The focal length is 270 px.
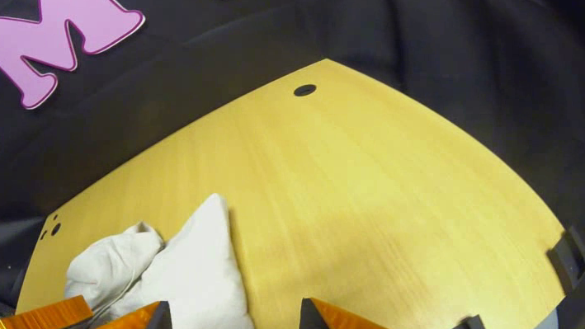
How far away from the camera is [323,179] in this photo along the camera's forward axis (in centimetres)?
37.0

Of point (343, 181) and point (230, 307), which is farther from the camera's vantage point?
point (343, 181)

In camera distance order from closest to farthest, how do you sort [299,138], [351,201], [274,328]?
[274,328] → [351,201] → [299,138]

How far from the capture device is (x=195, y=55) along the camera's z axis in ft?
1.59

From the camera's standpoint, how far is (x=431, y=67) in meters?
0.57

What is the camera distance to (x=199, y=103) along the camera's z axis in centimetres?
57.7

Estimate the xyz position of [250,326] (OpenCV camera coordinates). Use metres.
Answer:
(-0.035, 0.193, 0.229)

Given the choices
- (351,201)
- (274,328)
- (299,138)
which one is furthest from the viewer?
(299,138)

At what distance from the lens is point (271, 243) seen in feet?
1.04

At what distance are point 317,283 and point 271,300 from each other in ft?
0.18

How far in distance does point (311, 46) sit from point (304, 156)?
36.8 centimetres

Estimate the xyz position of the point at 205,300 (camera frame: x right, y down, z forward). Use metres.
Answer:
(-0.091, 0.175, 0.249)

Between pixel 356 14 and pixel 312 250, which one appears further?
pixel 356 14

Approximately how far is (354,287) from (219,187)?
283 millimetres

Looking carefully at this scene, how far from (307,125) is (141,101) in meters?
0.36

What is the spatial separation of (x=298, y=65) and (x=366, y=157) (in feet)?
1.25

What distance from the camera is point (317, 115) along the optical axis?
1.567ft

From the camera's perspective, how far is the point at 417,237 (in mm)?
261

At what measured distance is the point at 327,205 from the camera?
0.34 m

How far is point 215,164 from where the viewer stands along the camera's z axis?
469 millimetres

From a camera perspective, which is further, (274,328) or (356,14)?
(356,14)

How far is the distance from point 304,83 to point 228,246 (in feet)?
1.45

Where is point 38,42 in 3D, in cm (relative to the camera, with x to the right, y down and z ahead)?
(-44.3, -29.5, 26.9)
